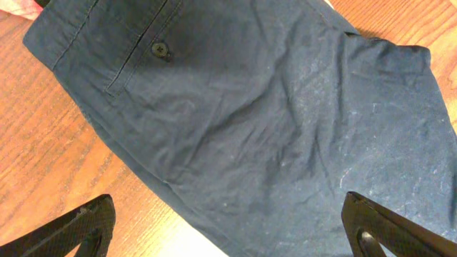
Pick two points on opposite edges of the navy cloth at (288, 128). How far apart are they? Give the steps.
Physical span ≈ 39.8 cm
Edge pixels: (94, 128), (452, 128)
Apparent span = 452 - 94 = 358 px
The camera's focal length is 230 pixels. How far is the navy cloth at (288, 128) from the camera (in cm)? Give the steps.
Distance from the camera = focal length × physical span / apparent span = 230 × 39.8 / 358 = 25.6 cm
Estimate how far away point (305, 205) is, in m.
0.259
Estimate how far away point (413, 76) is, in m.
0.253
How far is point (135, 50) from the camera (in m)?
0.236
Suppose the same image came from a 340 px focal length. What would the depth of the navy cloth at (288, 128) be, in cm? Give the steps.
Distance from the camera = focal length × physical span / apparent span = 340 × 39.8 / 358 = 37.8 cm
